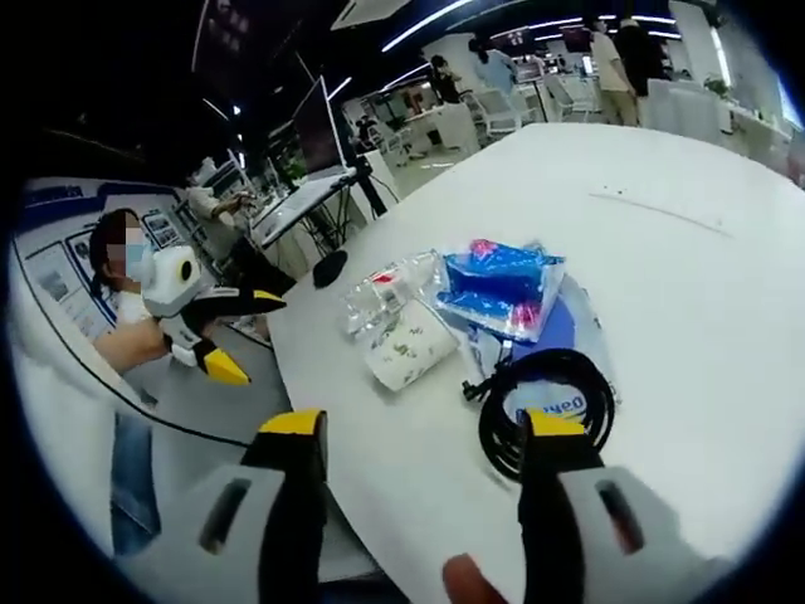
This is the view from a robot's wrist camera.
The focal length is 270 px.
<question>If a fog effect that thickens with distance were added to this image, which of the thin white strip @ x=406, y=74 or the paper cup would look more washed out?</question>
<answer>The thin white strip</answer>
<question>If a portrait-mode effect kept the foreground crisp and blurred the background, which of the paper cup or the thin white strip would end up sharper?</question>
<answer>The paper cup</answer>
